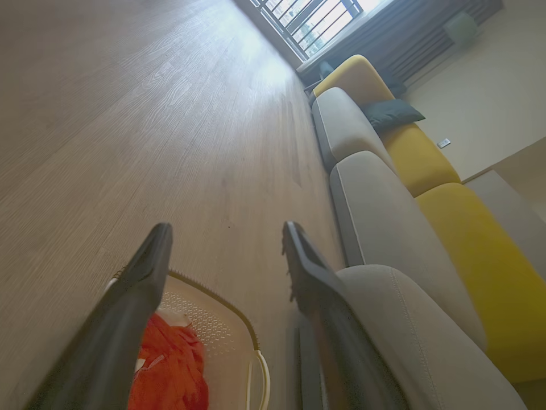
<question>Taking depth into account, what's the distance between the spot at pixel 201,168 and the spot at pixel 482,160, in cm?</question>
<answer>Best guess: 231.4 centimetres.</answer>
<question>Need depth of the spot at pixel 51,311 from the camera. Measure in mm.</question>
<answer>I'd say 406 millimetres.</answer>
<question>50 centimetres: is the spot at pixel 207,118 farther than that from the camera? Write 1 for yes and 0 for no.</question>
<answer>1</answer>
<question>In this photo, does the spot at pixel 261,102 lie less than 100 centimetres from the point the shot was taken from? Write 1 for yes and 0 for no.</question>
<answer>0</answer>
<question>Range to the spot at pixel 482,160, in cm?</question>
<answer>Somewhere near 230.5 centimetres.</answer>
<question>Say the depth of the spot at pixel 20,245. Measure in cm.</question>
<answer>Somewhere near 41.4 centimetres.</answer>
